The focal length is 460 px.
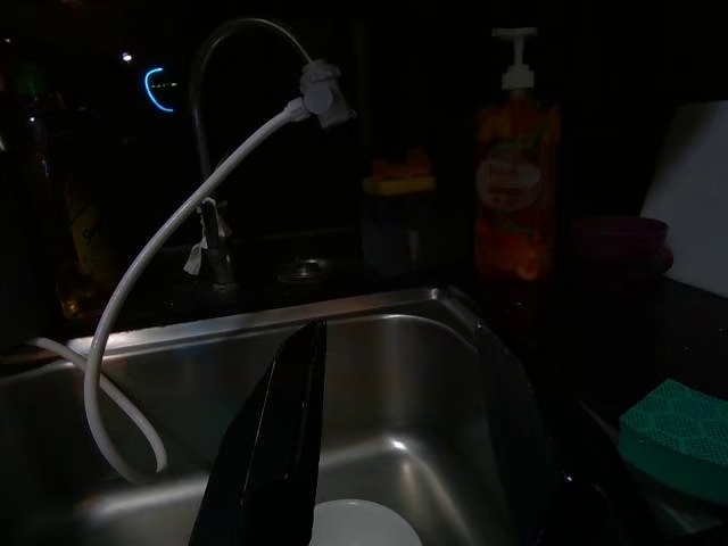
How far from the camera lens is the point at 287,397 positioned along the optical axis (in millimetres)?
79

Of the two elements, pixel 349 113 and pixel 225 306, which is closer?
pixel 349 113

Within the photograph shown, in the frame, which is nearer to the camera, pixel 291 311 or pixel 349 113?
pixel 349 113

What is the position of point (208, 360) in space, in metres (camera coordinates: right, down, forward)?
(-0.166, 0.102, 0.505)

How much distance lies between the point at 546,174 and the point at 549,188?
0.017 metres

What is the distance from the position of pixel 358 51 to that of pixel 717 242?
1.452 feet

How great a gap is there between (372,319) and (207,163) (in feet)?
0.822

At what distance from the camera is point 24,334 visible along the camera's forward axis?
1.510ft

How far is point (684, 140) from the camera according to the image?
1.639 feet

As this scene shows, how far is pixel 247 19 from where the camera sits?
438mm

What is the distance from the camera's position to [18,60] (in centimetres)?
46.8

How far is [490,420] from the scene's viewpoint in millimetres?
96

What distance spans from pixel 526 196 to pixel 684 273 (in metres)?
0.184

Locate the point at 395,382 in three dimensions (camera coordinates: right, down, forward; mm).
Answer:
(38, 135, 536)

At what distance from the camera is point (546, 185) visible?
0.482 m

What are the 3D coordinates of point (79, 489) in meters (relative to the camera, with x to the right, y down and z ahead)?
(-0.303, 0.240, 0.496)

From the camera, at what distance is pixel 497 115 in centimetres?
48.6

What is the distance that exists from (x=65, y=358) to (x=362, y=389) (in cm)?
31.5

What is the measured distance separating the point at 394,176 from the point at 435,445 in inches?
12.13

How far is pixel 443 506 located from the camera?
46.5 cm
